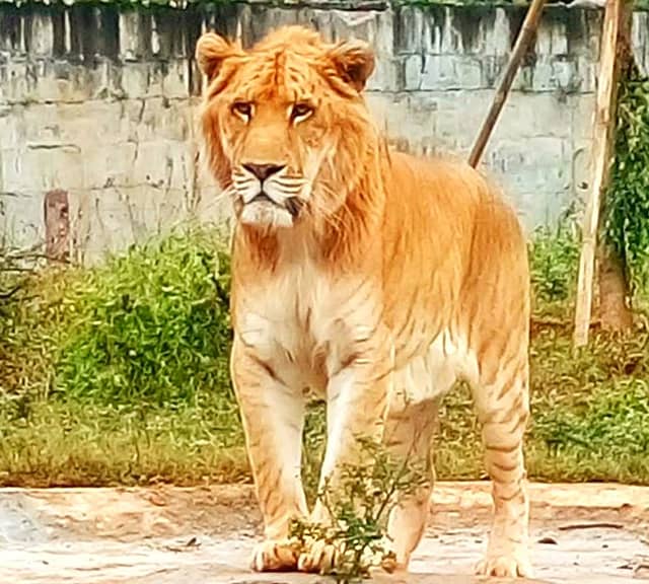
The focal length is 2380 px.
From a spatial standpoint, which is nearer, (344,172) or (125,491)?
(344,172)

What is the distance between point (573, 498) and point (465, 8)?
3.40 m

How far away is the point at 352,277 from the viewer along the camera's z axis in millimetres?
5047

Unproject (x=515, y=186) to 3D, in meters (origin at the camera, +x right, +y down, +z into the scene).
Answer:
(0.83, -0.46, 10.30)

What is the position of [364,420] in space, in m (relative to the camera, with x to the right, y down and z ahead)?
(0.08, 0.27, 5.02)

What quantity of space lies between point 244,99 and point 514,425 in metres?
1.18

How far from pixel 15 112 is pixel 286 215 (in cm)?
503

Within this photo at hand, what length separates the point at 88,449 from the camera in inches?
305

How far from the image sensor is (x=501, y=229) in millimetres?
5637

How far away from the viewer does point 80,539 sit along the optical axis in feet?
22.4

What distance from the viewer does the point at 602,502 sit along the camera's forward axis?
23.7ft

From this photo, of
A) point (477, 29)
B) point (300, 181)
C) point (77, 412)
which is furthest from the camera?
point (477, 29)

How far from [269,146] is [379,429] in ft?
2.16

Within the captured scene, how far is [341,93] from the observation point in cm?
504

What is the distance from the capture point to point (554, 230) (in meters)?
10.2

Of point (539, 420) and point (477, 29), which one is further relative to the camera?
point (477, 29)

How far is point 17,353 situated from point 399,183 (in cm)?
391

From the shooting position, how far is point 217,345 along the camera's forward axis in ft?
28.6

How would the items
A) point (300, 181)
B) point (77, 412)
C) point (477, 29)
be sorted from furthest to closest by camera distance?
point (477, 29) > point (77, 412) > point (300, 181)

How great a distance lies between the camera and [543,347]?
369 inches

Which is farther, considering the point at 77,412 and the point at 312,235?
the point at 77,412

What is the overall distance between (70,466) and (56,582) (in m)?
1.81

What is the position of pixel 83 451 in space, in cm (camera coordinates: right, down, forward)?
(-78, 52, 770)
